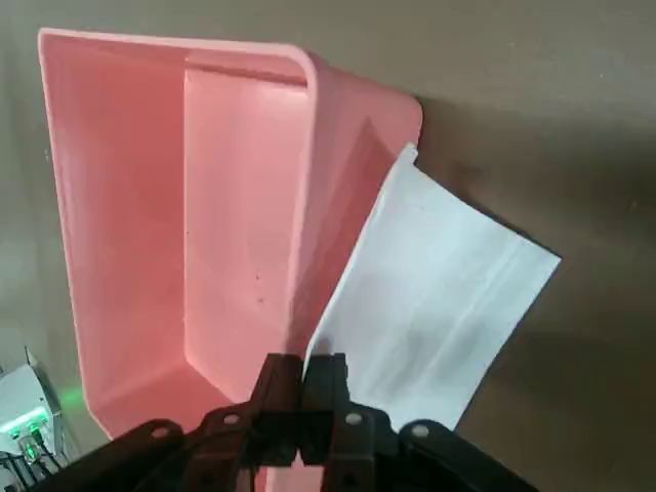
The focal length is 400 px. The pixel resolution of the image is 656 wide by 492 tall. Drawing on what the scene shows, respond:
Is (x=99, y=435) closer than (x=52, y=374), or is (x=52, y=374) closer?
(x=99, y=435)

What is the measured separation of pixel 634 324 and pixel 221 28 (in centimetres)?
31.3

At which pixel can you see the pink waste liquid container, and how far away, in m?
(237, 204), 0.318 m

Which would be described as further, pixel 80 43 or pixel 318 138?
pixel 80 43

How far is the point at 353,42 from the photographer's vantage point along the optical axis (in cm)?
22.7

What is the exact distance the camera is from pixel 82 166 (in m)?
0.286

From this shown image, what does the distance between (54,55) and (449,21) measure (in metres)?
0.241

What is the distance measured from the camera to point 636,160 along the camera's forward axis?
0.160 metres

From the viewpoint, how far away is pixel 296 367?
0.141 meters

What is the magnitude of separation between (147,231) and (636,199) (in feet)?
1.107

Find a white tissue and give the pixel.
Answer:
[432,309]

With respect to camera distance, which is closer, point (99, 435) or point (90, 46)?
point (90, 46)

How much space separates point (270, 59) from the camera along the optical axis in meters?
0.157

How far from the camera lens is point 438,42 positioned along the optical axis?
0.648 feet

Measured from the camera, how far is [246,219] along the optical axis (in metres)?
0.315

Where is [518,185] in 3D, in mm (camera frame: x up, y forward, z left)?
(31, 189, -90)

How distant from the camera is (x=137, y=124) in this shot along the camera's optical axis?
304 millimetres

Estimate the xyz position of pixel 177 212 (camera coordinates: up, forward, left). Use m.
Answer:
(0.034, 0.359, 0.139)

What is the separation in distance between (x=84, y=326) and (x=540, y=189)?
0.352 meters
